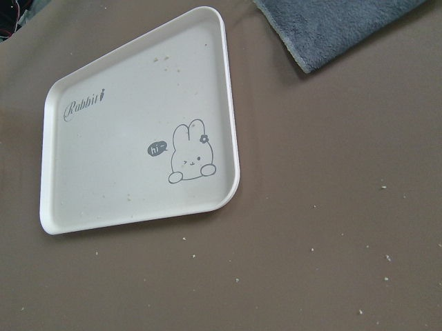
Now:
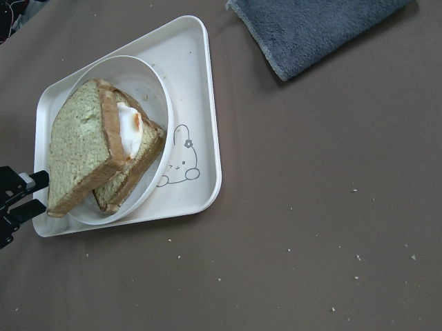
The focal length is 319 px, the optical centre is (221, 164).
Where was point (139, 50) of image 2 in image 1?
[151, 43]
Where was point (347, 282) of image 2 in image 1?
[375, 283]
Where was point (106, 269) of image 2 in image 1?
[116, 268]
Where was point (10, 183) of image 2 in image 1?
moved
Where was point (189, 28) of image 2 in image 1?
[205, 20]
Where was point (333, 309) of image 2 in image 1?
[360, 312]
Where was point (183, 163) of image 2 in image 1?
[198, 158]
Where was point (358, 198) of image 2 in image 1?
[388, 195]
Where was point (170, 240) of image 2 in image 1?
[184, 238]
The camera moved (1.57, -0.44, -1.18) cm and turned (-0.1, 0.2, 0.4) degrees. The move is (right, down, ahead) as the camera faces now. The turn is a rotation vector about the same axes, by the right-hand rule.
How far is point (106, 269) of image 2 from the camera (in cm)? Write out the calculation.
In image 1: (116, 268)
Lens distortion: small
Without the rotation = (116, 268) rotated by (0.1, -0.2, -0.4) degrees = (116, 268)
Disparity in x = 116 - 106 = 10 px
Pixels from centre = 116 - 221 = -105 px
Depth = (focal length × move right - pixels from centre × move ahead) / disparity = (319 × 1.57 - (-105) × (-1.18)) / 10 = (500.83 - 123.9) / 10 = 376.93 / 10 = 37.7 cm
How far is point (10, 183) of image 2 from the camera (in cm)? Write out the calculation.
In image 1: it moved, so can't triangulate
Depth ≈ 33.9 cm
